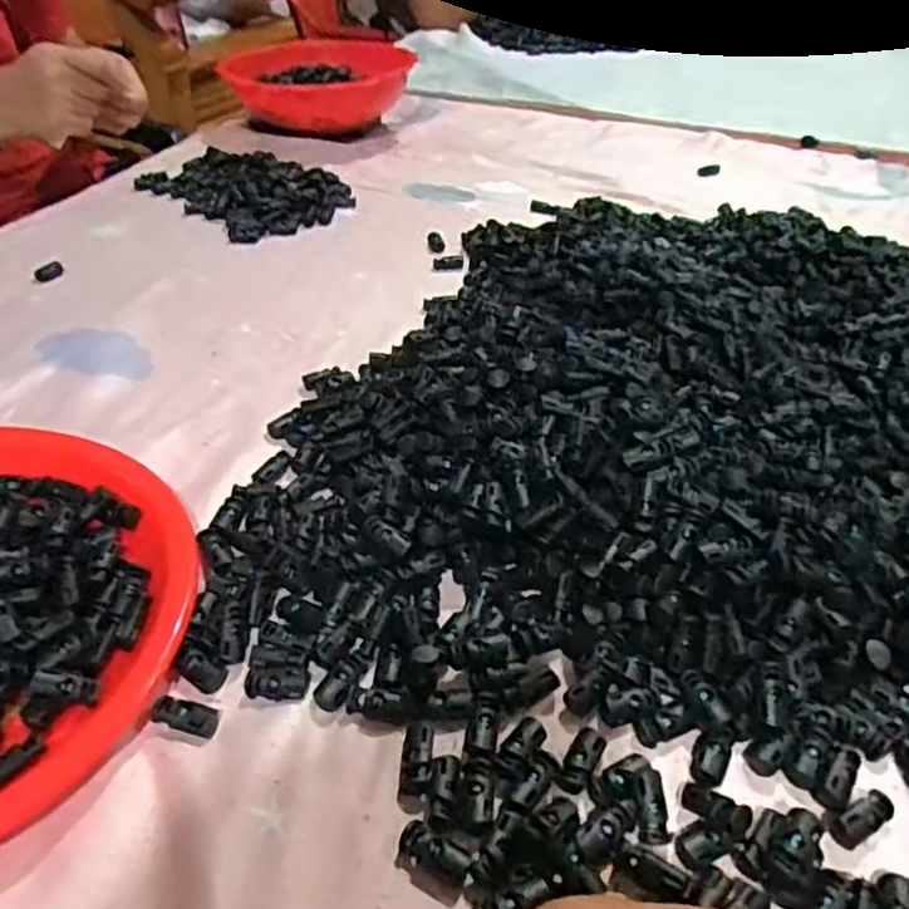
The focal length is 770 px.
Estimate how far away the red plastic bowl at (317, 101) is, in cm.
100.7
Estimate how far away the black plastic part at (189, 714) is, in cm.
33.4
